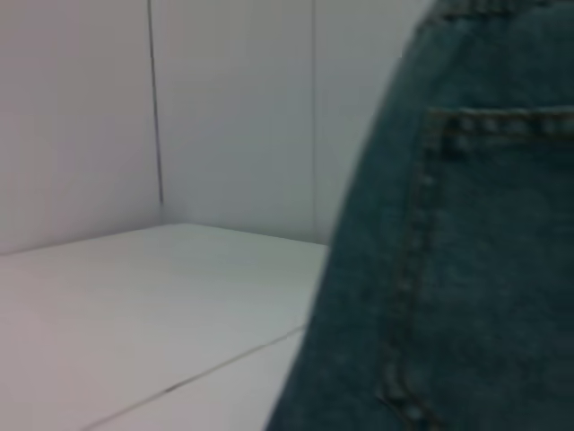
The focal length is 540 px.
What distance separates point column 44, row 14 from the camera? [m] 0.932 m
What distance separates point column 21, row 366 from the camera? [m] 0.484 m
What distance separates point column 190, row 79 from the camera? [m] 1.075 m
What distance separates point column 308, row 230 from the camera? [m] 0.955 m
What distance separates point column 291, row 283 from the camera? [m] 0.703 m
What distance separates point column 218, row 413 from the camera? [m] 0.394 m
